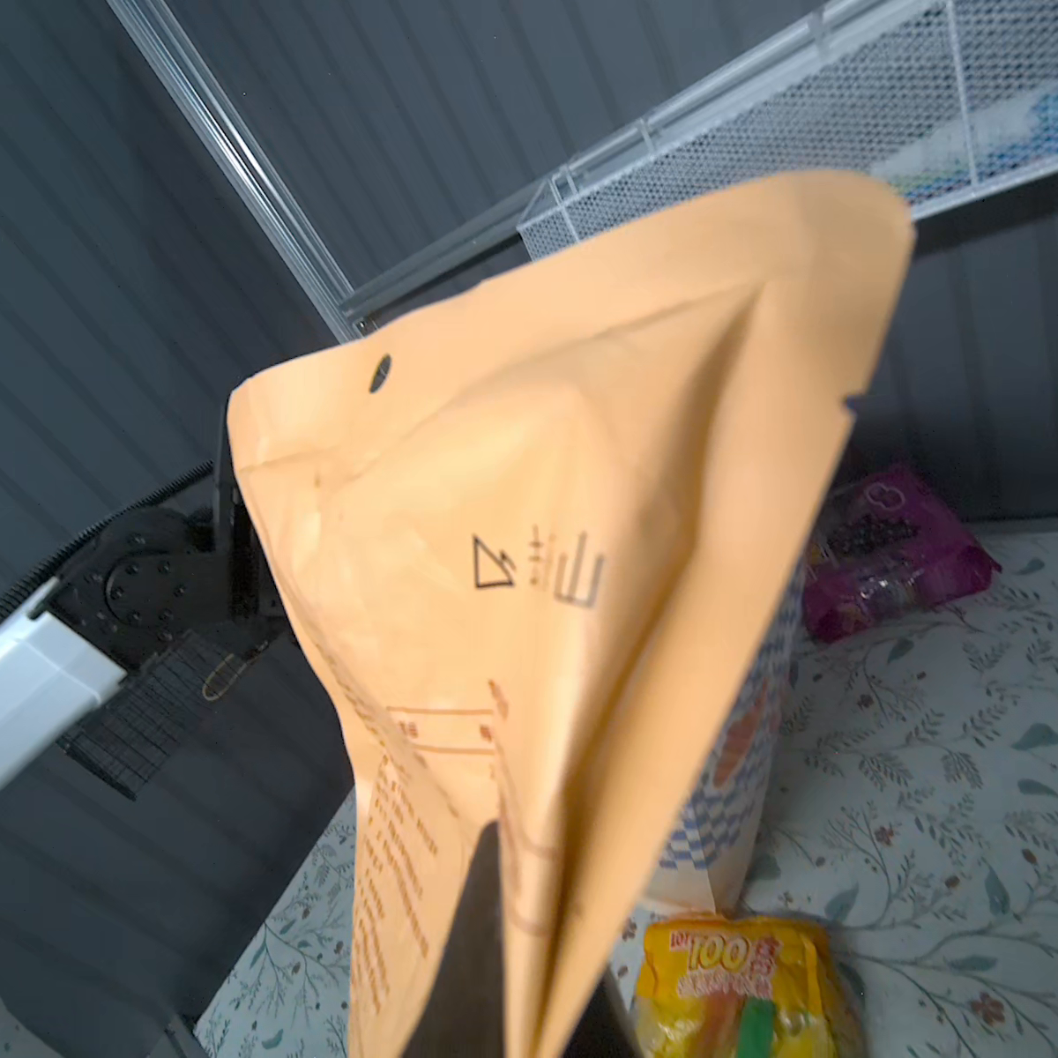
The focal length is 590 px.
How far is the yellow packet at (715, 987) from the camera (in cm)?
39.3
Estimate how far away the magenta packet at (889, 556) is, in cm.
57.7
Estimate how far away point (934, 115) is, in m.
0.376
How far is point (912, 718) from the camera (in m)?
0.503
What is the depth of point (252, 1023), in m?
0.626
